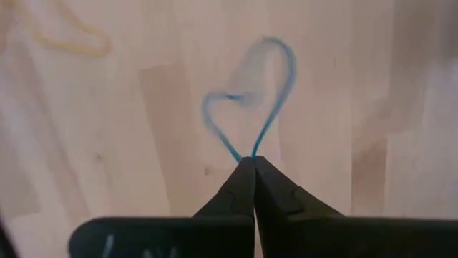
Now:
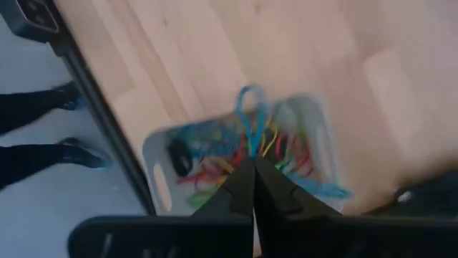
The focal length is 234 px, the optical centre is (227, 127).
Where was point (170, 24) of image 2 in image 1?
[104, 160]
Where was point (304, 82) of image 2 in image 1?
hidden
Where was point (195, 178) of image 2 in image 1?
out of view
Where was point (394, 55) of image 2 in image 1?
hidden
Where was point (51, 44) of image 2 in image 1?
out of view
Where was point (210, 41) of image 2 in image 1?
[148, 188]
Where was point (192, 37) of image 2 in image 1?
[127, 179]
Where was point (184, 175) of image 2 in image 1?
out of view
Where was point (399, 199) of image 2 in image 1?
out of view
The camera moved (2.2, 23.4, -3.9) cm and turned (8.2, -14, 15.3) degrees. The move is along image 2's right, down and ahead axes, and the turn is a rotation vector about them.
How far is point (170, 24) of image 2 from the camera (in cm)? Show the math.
Match in image 1: (104, 160)
Lens distortion: small
With the camera's turn undone = (104, 160) rotated by (-8.2, 14, -15.3) degrees = (182, 213)
Shift in y = 213 - 24 = 189 px
Pixels from centre = 213 - 127 = 86 px
Depth = (focal length * move down - pixels from centre * move ahead) / shift = (234 * 23.4 - 86 * (-3.9)) / 189 = (5475.6 - (-335.4)) / 189 = 5811 / 189 = 30.7 cm
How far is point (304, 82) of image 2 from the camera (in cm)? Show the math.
Match in image 1: hidden, so can't triangulate
Depth ~ 30.4 cm
